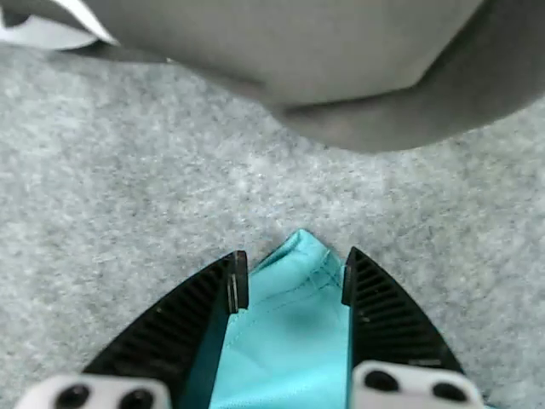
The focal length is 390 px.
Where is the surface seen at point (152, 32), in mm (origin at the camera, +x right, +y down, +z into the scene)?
(-19, -29, 67)

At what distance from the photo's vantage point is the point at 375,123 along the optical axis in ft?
0.31

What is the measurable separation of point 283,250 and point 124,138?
0.215 feet

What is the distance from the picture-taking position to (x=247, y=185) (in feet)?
0.42

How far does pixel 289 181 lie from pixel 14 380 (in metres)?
0.15

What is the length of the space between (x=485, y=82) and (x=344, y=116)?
31mm

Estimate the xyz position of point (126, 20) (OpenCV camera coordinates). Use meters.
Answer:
(-0.023, -0.030, 0.066)

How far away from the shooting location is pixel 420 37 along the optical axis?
0.225 ft

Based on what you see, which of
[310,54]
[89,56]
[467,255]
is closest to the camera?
[310,54]

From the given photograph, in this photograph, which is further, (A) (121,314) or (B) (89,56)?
(A) (121,314)

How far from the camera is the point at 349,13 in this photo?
6.5cm

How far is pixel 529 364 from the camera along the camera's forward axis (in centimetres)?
16.6

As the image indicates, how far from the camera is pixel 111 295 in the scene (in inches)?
5.88

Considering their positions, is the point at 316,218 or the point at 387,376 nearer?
the point at 387,376

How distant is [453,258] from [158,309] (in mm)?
105

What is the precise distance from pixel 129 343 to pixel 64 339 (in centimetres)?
9.1

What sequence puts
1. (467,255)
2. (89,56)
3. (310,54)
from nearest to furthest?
(310,54), (89,56), (467,255)

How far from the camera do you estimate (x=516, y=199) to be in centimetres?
13.0

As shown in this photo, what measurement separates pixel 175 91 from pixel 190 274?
0.221 ft

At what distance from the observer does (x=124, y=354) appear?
84 millimetres

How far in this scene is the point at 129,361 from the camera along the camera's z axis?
0.270 ft

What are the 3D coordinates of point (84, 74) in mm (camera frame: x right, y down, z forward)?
(-52, -36, 113)

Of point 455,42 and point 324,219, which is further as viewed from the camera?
point 324,219
